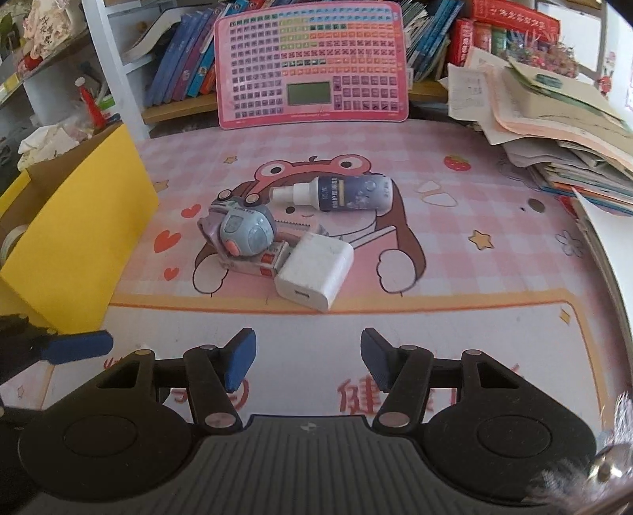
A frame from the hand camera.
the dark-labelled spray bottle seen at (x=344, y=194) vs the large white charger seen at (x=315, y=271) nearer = The large white charger.
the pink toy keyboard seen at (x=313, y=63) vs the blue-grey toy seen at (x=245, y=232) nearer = The blue-grey toy.
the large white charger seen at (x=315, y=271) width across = 4.5 centimeters.
